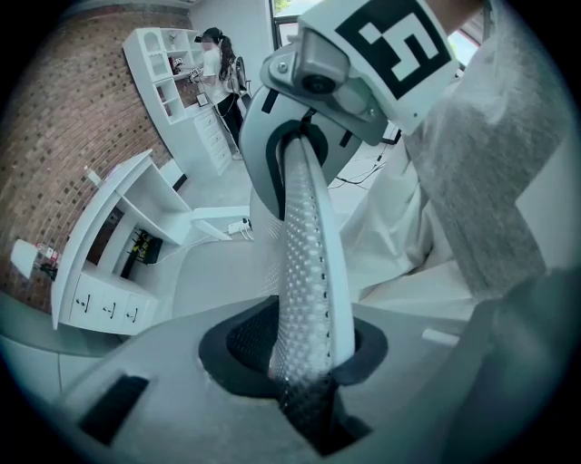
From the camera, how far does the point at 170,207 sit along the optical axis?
1108mm

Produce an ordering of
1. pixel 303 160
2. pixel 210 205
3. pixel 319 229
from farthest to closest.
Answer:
pixel 210 205 > pixel 303 160 > pixel 319 229

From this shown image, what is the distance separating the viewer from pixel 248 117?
81mm

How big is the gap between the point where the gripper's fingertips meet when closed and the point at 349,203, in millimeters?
1189

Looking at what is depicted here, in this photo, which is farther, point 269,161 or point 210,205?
point 210,205

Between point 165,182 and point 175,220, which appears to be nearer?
point 165,182

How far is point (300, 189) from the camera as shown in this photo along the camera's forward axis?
0.092 m

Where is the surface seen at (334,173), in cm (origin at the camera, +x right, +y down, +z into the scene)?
(4.1, -5.1, 12.0)

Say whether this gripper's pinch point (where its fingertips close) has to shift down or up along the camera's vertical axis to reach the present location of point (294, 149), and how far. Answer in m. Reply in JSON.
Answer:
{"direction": "up", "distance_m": 0.123}

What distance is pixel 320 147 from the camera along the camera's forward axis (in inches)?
4.34

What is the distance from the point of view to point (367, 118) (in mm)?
88

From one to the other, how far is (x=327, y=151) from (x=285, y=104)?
0.051 metres

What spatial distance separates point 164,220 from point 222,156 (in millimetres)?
1003

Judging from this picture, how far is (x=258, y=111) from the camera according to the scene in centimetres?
8.0

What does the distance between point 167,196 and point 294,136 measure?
4.520ft

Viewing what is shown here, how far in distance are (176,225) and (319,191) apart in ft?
4.842

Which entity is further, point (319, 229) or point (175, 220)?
point (175, 220)

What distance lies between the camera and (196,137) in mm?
1076

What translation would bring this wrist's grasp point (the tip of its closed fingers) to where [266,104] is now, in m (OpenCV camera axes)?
(-0.025, -0.144, -0.031)

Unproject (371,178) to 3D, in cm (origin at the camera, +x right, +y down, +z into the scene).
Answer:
(88.4, -54.7, 130.8)

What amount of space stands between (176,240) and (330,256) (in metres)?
1.378

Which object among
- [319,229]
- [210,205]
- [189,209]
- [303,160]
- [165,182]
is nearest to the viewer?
[319,229]

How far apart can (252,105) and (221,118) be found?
5.893 feet

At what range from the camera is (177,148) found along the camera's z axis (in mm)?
1189

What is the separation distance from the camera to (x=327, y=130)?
0.319 ft

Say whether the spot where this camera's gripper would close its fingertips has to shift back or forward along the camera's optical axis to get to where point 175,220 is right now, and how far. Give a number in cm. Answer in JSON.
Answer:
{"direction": "forward", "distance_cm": 99.6}

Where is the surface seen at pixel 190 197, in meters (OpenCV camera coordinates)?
(-1.184, -0.372, 1.393)
